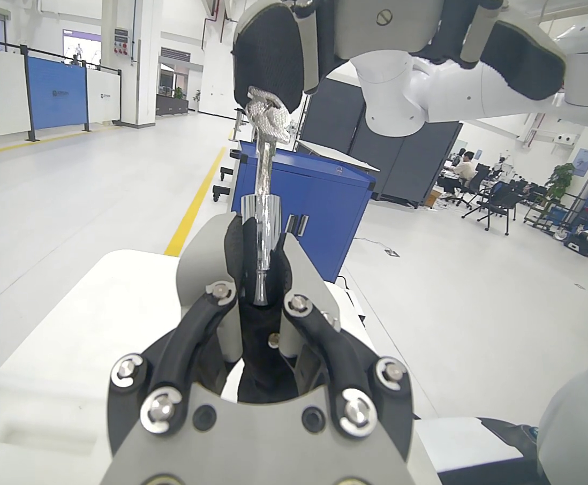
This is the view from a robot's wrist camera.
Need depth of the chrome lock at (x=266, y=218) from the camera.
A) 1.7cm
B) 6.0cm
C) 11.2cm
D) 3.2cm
C) 11.2cm

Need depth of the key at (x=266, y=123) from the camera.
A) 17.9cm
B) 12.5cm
B) 12.5cm

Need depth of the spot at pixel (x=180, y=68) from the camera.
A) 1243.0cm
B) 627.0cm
B) 627.0cm

